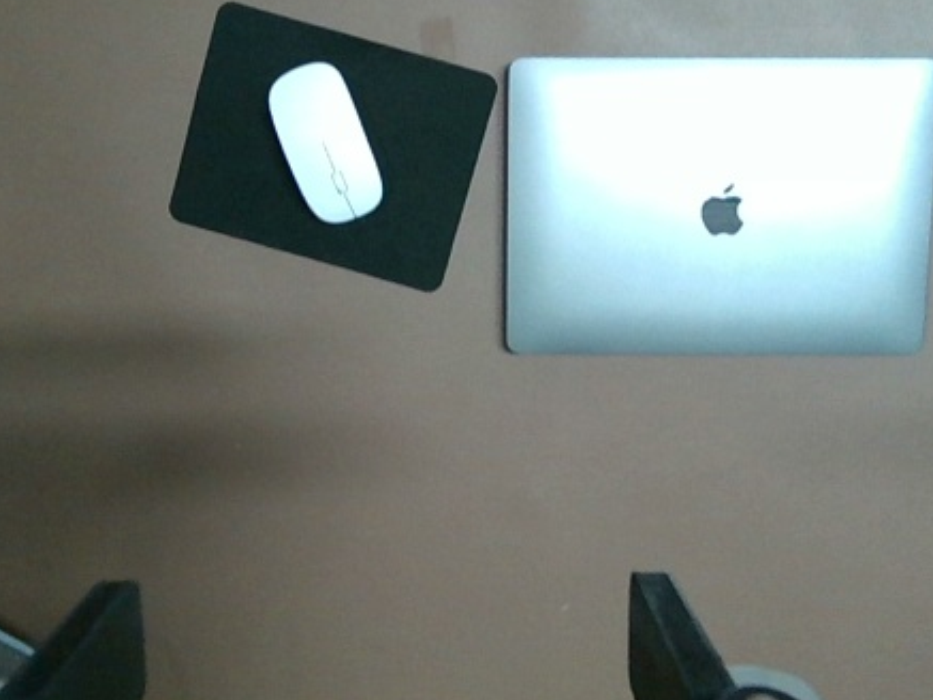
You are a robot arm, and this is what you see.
(1) In the robot's view, is the silver-grey laptop narrower than 10 centimetres? True or false?
Solution: False.
(2) right or left: to end up in the horizontal centre of the frame, which way does the silver-grey laptop move?
Solution: Left.
